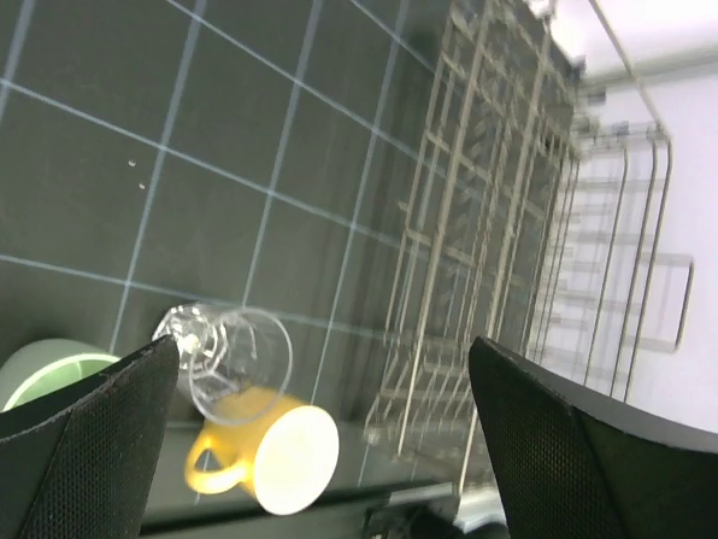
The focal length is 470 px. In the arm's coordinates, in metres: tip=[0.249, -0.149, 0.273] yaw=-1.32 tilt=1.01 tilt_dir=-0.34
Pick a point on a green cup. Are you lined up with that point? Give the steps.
Green cup: pixel (49, 364)
Spot straight below the gripper: (89, 291)
Error right in the picture ≈ -0.047 m
Error up in the picture ≈ -0.027 m
Picture right, in the arm's axes = (cos(yaw), sin(yaw)) = (cos(-1.32), sin(-1.32)) = (0.248, -0.969)
Picture up, in the arm's axes = (-sin(yaw), cos(yaw)) = (0.969, 0.248)
Move = error right × picture right + error up × picture up = -0.047 × (0.248, -0.969) + (-0.027) × (0.969, 0.248) = (-0.038, 0.039) m
Goal = tip + move = (0.249, -0.149) + (-0.038, 0.039) = (0.211, -0.110) m
Distance to move = √((-0.038)² + 0.039²) = 0.054 m
Lined up (within 0.02 m)? 0.054 ≥ 0.02, so no
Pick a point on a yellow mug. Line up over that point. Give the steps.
Yellow mug: pixel (280, 455)
Spot straight below the gripper: (89, 291)
Error right in the picture ≈ 0.097 m
Error up in the picture ≈ -0.119 m
Picture right, in the arm's axes = (cos(yaw), sin(yaw)) = (cos(-1.32), sin(-1.32)) = (0.248, -0.969)
Picture up, in the arm's axes = (-sin(yaw), cos(yaw)) = (0.969, 0.248)
Move = error right × picture right + error up × picture up = 0.097 × (0.248, -0.969) + (-0.119) × (0.969, 0.248) = (-0.091, -0.124) m
Goal = tip + move = (0.249, -0.149) + (-0.091, -0.124) = (0.158, -0.273) m
Distance to move = √((-0.091)² + (-0.124)²) = 0.154 m
Lined up to begin with (within 0.02 m)? 0.154 ≥ 0.02, so no
